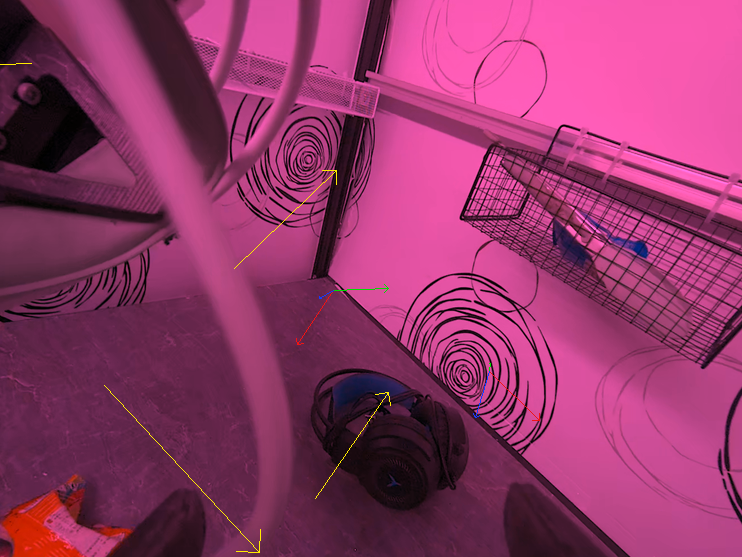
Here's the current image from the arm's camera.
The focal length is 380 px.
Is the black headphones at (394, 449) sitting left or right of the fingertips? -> Right.
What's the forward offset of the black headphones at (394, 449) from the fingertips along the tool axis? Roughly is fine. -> 24 centimetres.
